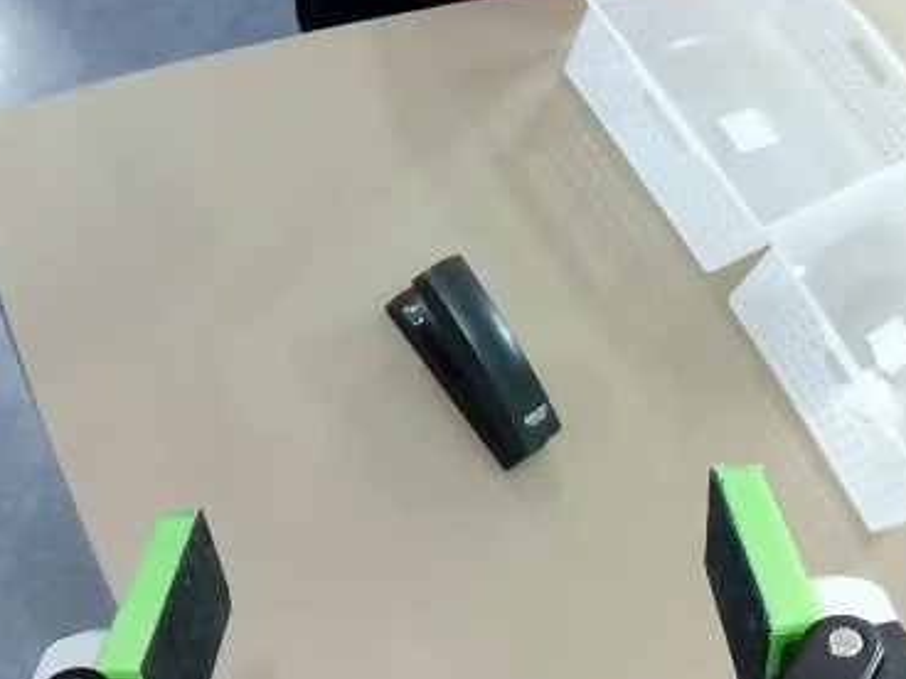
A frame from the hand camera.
[INFO] length of the black stapler near column 444, row 313: 11.1 cm
[INFO] the black stapler near column 444, row 313 distance from viewpoint: 47.0 cm
